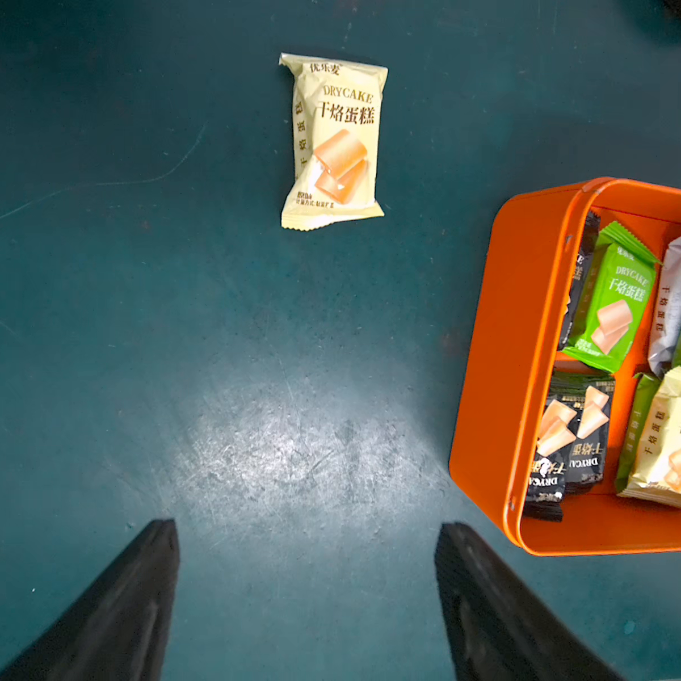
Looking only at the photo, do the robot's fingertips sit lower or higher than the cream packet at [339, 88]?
lower
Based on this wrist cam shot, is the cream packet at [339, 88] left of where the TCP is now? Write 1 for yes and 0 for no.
0
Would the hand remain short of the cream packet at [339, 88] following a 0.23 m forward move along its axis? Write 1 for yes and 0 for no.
0
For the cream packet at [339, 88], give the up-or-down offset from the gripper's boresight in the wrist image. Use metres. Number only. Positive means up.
0.103
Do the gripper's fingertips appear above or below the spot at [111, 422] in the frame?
below
